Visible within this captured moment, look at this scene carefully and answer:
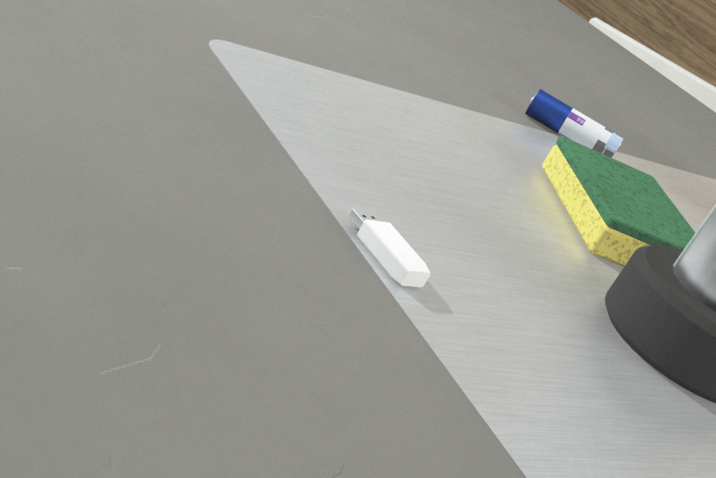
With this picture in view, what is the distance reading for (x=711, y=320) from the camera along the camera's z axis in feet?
1.70

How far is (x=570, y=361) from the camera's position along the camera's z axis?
49.5 cm

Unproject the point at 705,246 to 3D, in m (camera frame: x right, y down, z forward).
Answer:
(0.166, 0.003, 0.535)

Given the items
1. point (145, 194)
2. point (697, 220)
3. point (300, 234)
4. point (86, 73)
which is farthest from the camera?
point (697, 220)

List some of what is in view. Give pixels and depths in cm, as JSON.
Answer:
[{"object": "plug", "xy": [390, 249], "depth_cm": 48.3}]

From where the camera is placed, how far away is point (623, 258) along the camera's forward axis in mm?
630

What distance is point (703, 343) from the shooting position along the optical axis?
20.32 inches

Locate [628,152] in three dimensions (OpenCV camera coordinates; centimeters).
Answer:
(21.0, -6.7, 87.1)

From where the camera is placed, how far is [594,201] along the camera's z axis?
0.64m

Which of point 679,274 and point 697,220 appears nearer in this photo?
point 679,274

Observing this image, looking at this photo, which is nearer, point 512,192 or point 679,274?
point 679,274

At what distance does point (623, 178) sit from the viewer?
698 millimetres

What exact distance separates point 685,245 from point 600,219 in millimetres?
53

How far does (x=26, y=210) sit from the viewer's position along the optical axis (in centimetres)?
39.1

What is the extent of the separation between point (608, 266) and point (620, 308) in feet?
0.27

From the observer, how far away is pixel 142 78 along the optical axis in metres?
0.54

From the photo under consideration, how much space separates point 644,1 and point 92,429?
3.98 metres

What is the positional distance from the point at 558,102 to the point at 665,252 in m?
0.26
